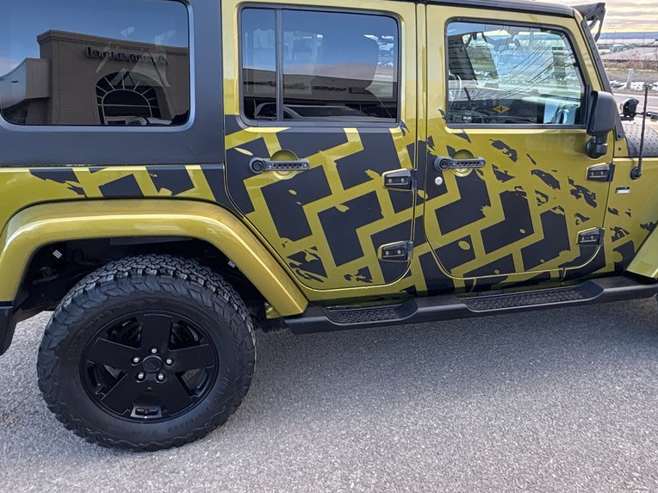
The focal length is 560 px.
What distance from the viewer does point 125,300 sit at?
2359 millimetres

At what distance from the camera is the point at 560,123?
2787mm

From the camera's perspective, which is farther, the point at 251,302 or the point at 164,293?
the point at 251,302

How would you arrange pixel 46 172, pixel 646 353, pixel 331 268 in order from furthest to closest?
pixel 646 353, pixel 331 268, pixel 46 172

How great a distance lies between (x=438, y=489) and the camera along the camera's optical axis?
2.24 m

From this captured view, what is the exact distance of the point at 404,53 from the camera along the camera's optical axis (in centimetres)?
251

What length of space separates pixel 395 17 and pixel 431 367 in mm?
1838

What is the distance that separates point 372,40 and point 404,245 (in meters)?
0.96

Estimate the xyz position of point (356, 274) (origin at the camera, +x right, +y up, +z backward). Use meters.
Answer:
(0.13, -0.13, -2.72)

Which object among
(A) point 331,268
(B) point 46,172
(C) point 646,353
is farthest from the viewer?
(C) point 646,353

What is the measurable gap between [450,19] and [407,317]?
55.3 inches

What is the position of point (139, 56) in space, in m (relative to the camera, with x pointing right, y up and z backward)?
(-0.75, 0.75, -2.28)

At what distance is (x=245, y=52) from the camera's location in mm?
2368

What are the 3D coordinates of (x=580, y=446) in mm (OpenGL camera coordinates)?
(1113, -887, -2432)

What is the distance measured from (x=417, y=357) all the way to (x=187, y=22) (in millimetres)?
2100

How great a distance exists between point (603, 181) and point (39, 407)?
304cm

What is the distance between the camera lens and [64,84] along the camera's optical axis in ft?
7.32

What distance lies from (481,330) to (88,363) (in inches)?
87.7

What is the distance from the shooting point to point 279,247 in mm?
2577

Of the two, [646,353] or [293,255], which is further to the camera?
[646,353]

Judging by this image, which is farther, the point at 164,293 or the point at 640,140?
the point at 640,140

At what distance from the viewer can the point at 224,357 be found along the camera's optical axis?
250cm

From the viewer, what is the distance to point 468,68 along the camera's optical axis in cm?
263
